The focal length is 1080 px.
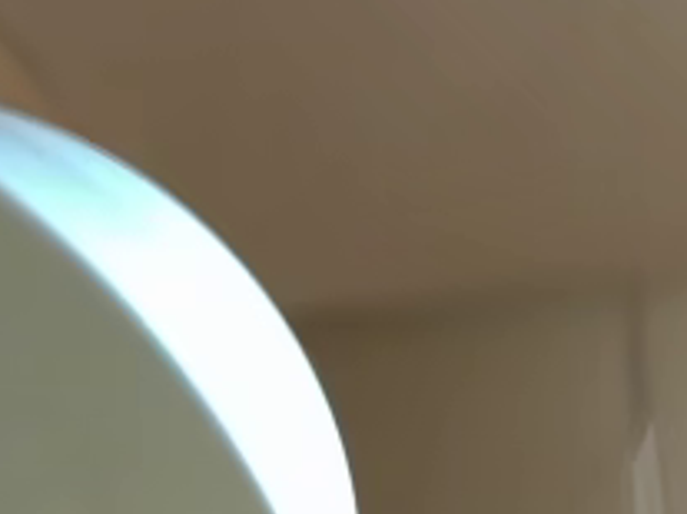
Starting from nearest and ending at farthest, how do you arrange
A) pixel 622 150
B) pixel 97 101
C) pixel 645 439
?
pixel 97 101 < pixel 622 150 < pixel 645 439

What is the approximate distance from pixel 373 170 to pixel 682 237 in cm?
39.4

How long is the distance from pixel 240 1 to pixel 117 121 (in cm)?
18.0

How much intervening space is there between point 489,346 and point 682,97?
430 mm

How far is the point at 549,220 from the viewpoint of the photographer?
1.100m

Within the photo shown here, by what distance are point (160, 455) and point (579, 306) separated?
3.742ft

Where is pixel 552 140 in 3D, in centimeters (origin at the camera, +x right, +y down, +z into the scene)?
(18.3, -10.1, 94.9)

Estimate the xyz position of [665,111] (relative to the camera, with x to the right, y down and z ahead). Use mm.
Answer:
(272, -122, 913)

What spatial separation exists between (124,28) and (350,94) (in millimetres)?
188

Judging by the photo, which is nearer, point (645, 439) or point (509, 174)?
point (509, 174)

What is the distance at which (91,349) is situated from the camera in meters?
0.125

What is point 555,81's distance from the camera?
0.857 m

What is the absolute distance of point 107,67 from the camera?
2.607 ft

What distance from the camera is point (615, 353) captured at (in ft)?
3.941

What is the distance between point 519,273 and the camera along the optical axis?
1226 millimetres

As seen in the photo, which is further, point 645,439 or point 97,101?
point 645,439

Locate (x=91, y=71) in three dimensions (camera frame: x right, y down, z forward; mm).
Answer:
(-183, -135, 798)

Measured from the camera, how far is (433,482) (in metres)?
1.200

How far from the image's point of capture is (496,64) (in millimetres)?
831

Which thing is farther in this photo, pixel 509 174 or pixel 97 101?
pixel 509 174

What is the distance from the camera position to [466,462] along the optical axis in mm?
1200

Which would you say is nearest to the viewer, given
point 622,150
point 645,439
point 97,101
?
point 97,101

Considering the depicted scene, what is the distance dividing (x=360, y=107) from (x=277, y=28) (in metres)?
0.129
